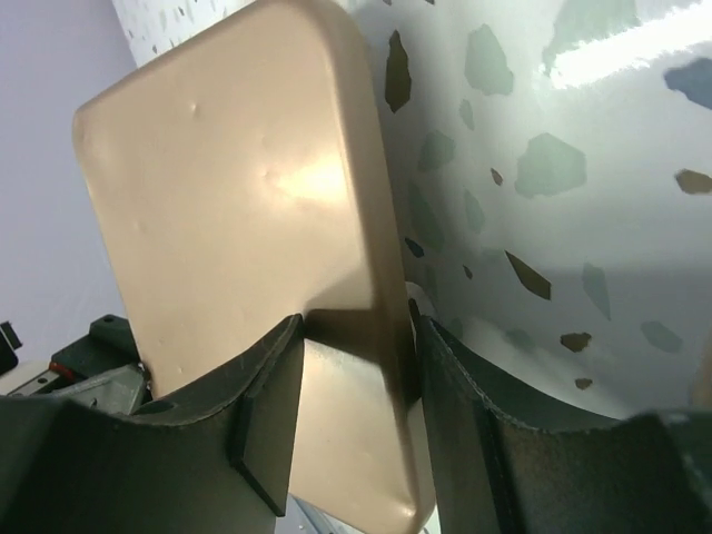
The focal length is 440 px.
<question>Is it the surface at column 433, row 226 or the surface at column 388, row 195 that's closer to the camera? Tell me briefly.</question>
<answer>Going with the surface at column 388, row 195.</answer>
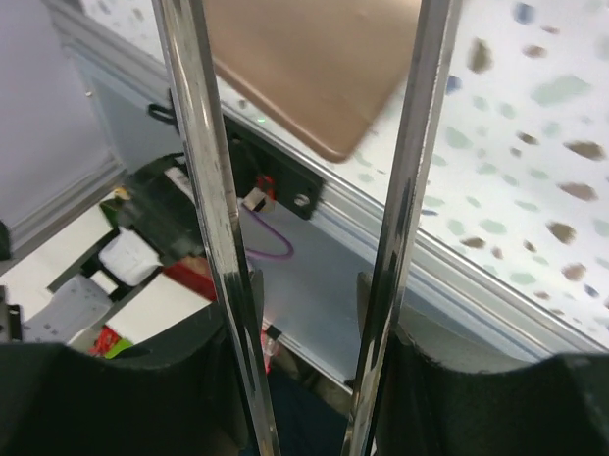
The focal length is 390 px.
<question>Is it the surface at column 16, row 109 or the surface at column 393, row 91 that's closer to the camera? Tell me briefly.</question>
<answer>Going with the surface at column 393, row 91.</answer>
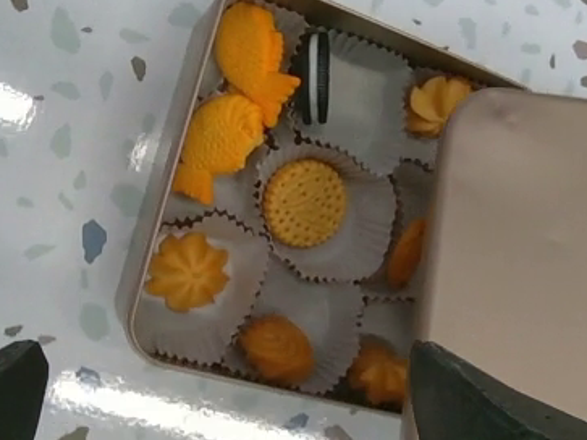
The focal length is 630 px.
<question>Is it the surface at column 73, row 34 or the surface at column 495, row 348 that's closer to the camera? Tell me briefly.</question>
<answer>Going with the surface at column 495, row 348.</answer>
